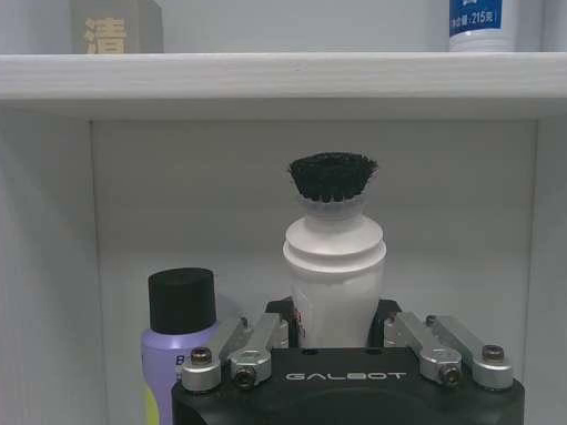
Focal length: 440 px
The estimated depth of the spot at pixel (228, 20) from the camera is 25.5 centimeters.
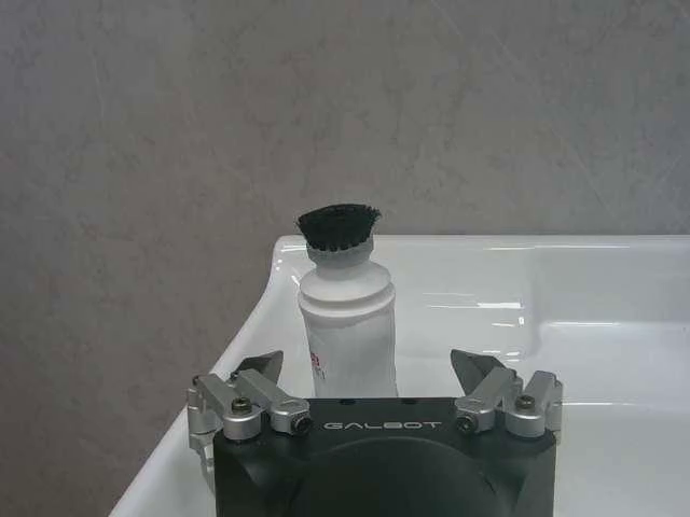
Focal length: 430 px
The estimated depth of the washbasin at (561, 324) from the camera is 35.4 centimeters.
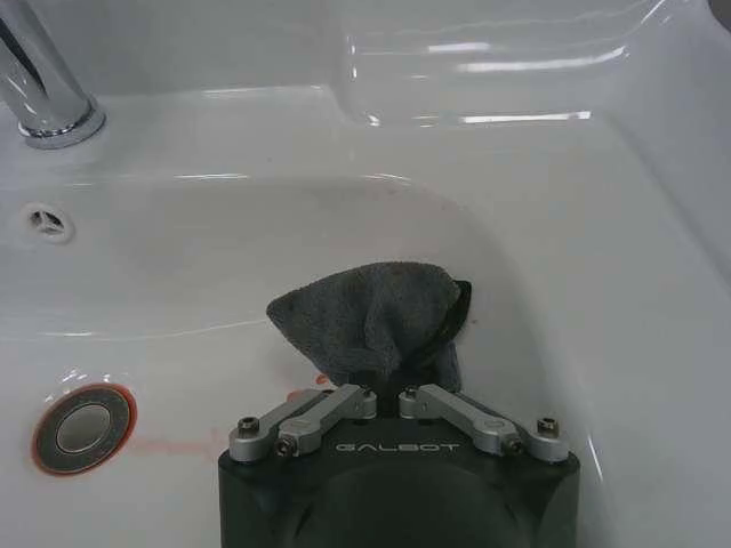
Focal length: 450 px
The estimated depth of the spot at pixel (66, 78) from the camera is 27.4 centimeters.
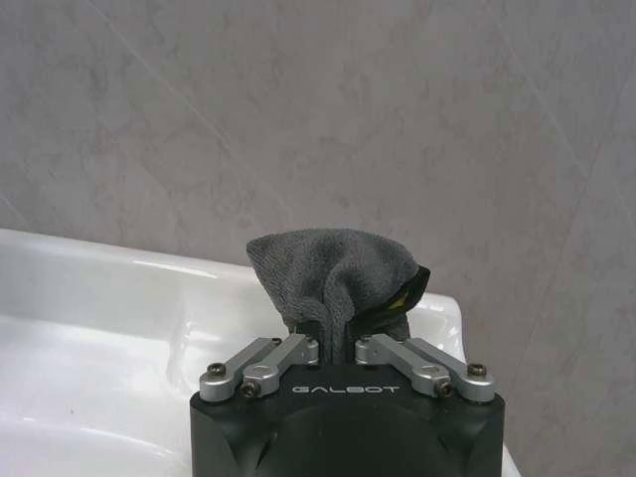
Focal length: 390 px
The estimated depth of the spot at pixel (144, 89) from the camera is 28.8 centimeters.
